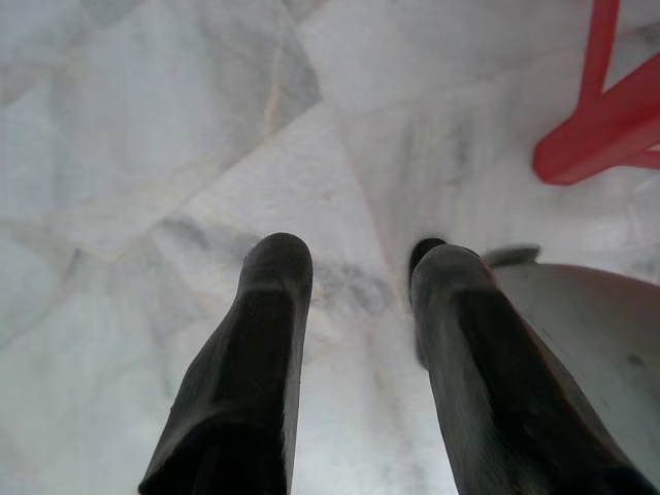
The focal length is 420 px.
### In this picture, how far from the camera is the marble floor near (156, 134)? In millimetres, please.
Roughly 679 mm.

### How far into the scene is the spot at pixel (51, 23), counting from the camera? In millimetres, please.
Roughly 753 mm.

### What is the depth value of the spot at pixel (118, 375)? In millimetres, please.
Roughly 674 mm.

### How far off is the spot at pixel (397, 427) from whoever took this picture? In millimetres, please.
Roughly 627 mm.

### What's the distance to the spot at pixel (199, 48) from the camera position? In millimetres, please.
Roughly 677 mm.

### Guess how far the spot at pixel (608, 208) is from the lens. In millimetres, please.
Roughly 612 mm.

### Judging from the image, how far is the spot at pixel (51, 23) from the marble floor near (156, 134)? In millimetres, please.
Roughly 320 mm.

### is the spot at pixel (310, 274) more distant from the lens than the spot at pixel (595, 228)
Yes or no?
No.

